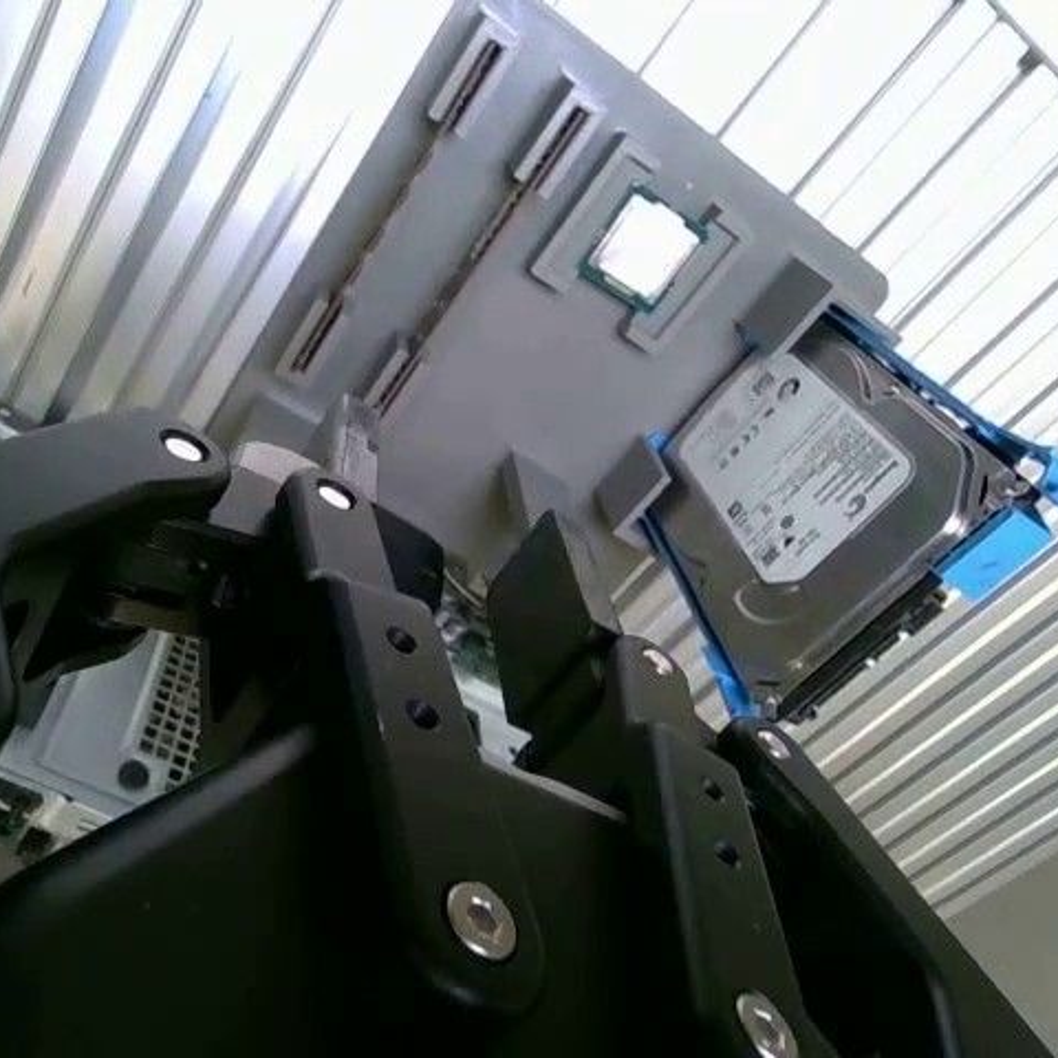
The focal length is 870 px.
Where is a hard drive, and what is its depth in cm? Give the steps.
Pixel: (823, 497)
Edge pixels: (690, 599), (953, 410)
Size in pixels = √((953 − 690)² + (599 − 410)²) = 324 px
True size ≈ 10.6 cm
Depth = focal length × true size / size in pixels = 870 × 10.6 / 324 = 28.5 cm
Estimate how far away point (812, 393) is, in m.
0.311
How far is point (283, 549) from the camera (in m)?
0.107
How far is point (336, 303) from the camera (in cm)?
33.8
